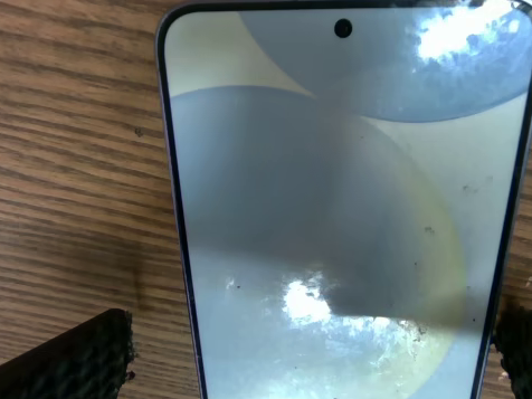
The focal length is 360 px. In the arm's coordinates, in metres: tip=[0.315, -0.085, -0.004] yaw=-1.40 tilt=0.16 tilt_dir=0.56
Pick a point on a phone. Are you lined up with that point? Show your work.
Phone: pixel (339, 201)
Spot straight below the gripper: (302, 329)
Gap right in the image ≈ 0.008 m
Gap up in the image ≈ 0.035 m
Image right, in the arm's axes = (cos(yaw), sin(yaw)) = (cos(-1.40), sin(-1.40)) = (0.170, -0.985)
Image up, in the arm's axes = (-sin(yaw), cos(yaw)) = (0.985, 0.170)
Move = gap right × image right + gap up × image up = 0.008 × (0.170, -0.985) + 0.035 × (0.985, 0.170) = (0.036, -0.002) m
New position = tip + move = (0.315, -0.085) + (0.036, -0.002) = (0.351, -0.087) m
Length of the move = √(0.036² + (-0.002)²) = 0.036 m
Lined up (within 0.02 m)? 0.036 ≥ 0.02, so no
